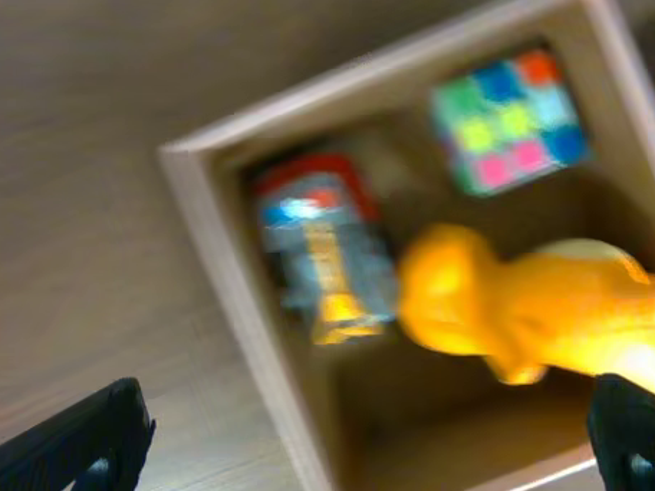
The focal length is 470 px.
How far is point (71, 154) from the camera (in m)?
0.297
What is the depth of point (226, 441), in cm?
30.0
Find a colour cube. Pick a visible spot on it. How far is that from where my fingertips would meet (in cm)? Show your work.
Where the fingertips would meet: pixel (369, 402), depth ≈ 9.5 cm
Colour cube: pixel (509, 121), depth ≈ 22.8 cm
Ahead = object depth - fingertip depth = 22.8 - 9.5 = 13.3 cm
Right of the fingertips ≈ 6.7 cm
Down from the fingertips ≈ -9.0 cm
Distance = √(ahead² + right² + down²) = √(13.3² + 6.7² + (-9.0)²) = 17.4 cm
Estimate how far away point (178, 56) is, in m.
0.292
